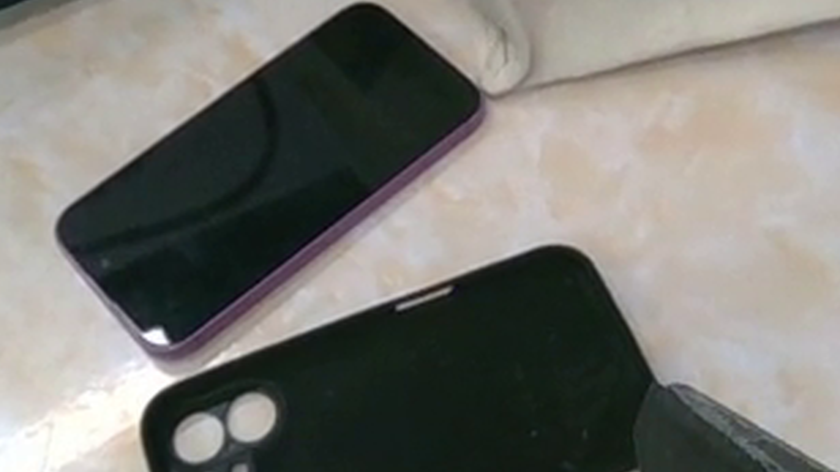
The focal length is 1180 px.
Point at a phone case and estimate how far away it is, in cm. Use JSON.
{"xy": [451, 407], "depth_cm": 36.0}
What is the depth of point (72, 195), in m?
0.424
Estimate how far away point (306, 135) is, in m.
0.414
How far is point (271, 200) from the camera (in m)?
0.403
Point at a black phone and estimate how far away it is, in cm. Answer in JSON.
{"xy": [186, 236], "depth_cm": 39.9}
